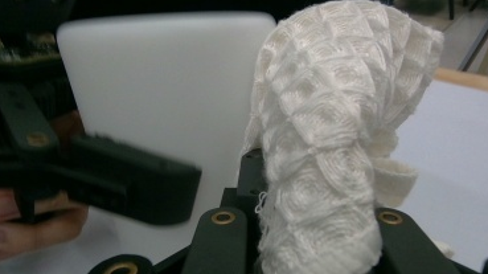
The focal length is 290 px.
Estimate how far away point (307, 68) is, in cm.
7.3
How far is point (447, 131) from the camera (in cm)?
28.6
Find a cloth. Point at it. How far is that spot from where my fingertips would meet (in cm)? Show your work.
Where the fingertips would meet: pixel (289, 174), depth ≈ 11.2 cm
Cloth: pixel (331, 150), depth ≈ 6.2 cm
Ahead = object depth - fingertip depth = 6.2 - 11.2 = -5.0 cm
Right of the fingertips ≈ 0.5 cm
Down from the fingertips ≈ -0.8 cm
Straight-line distance = sqrt(ahead^2 + right^2 + down^2) = sqrt((-5.0)^2 + 0.5^2 + (-0.8)^2) = 5.1 cm
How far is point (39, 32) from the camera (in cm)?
12.8
